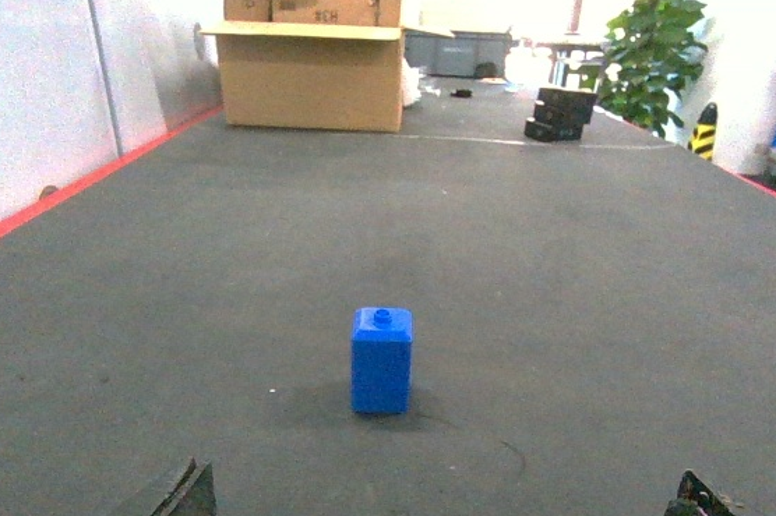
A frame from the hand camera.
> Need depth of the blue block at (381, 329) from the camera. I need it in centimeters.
It's about 42.2 centimeters away.
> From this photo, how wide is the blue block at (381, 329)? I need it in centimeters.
4.4 centimeters, roughly.
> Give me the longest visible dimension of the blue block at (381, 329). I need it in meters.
Looks like 0.082 meters.
